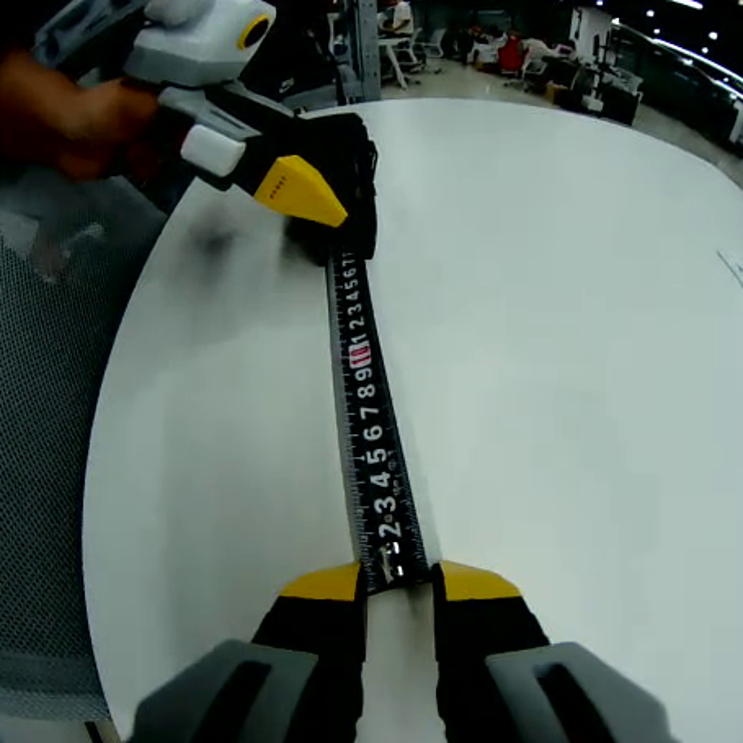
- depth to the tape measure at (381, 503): 12 centimeters.
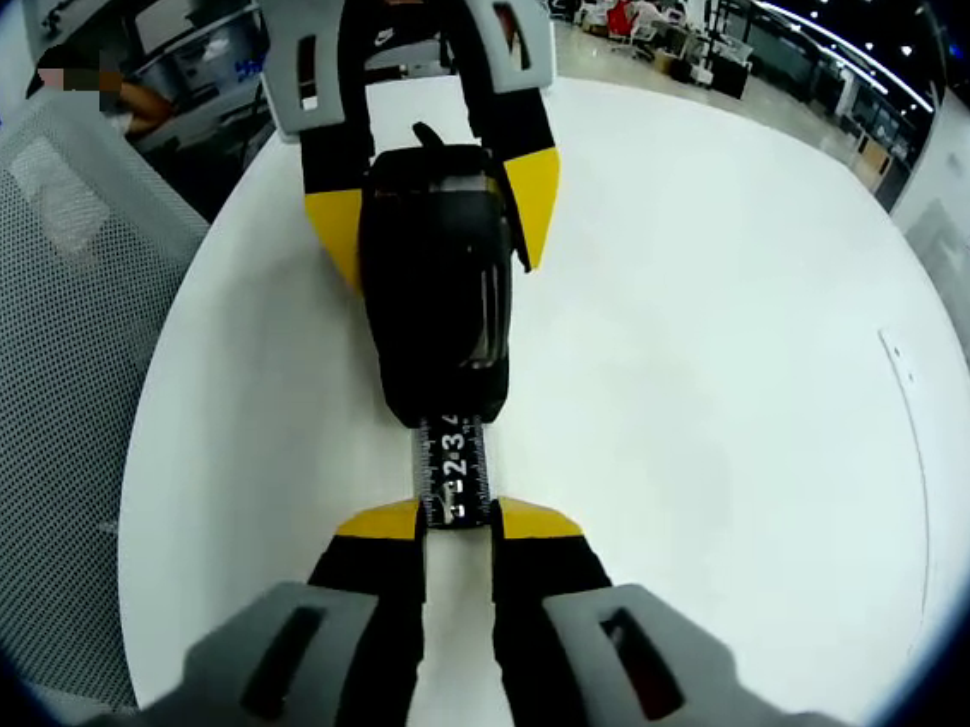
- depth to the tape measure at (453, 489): 11 centimeters.
